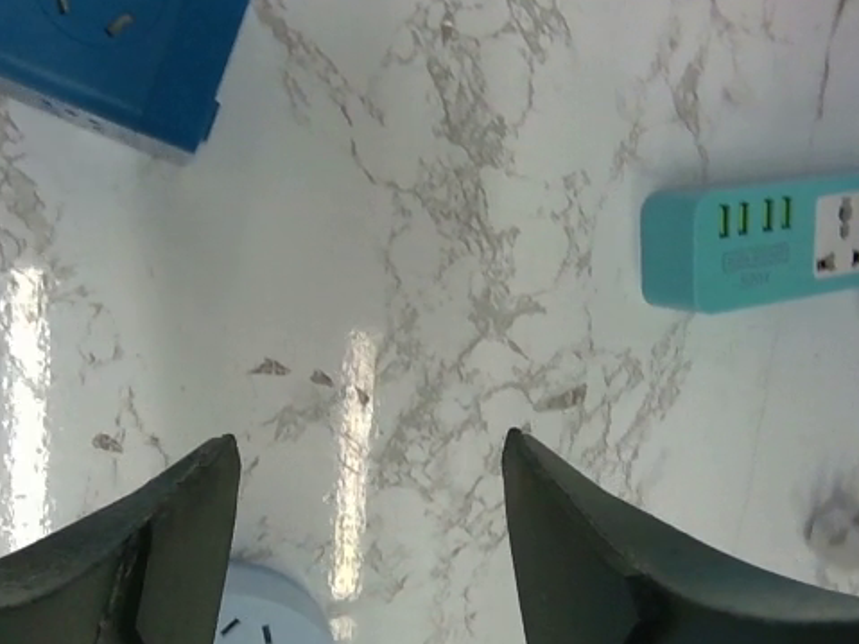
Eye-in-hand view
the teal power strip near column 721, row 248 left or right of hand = Right.
